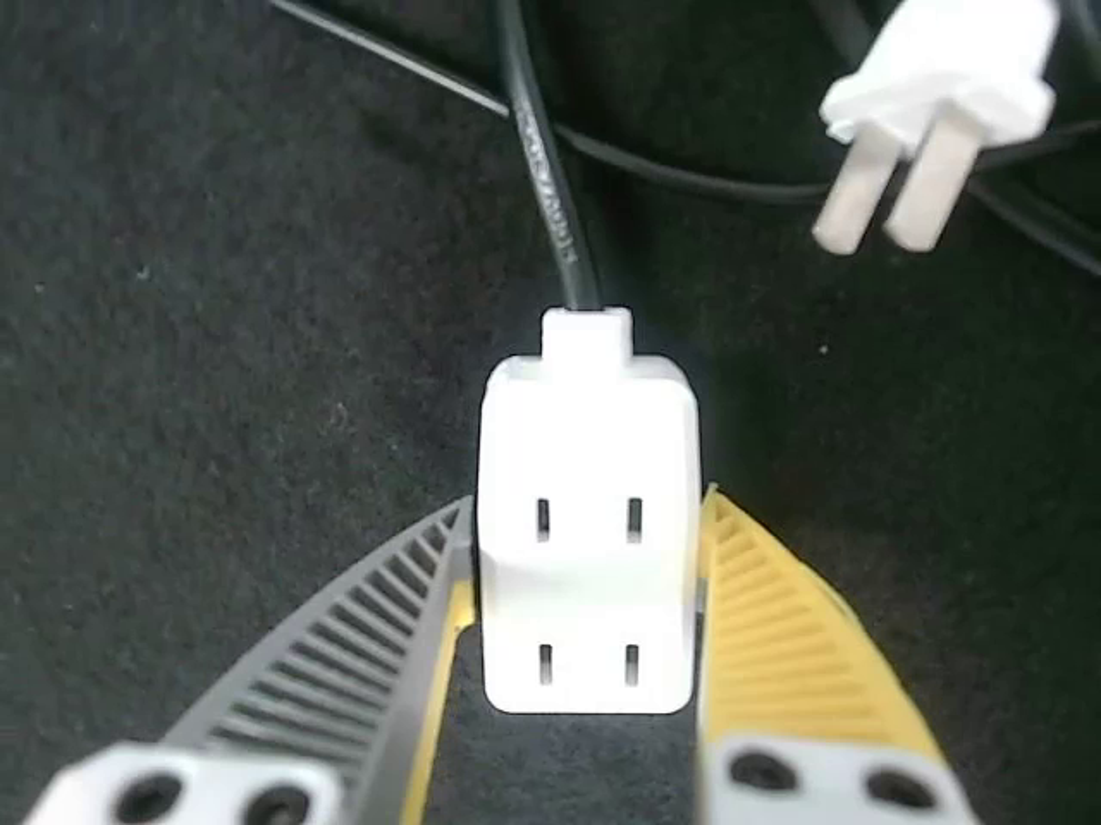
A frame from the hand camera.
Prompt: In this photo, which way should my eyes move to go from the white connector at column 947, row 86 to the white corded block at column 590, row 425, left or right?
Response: left

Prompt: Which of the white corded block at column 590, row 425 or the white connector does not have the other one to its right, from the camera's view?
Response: the white connector

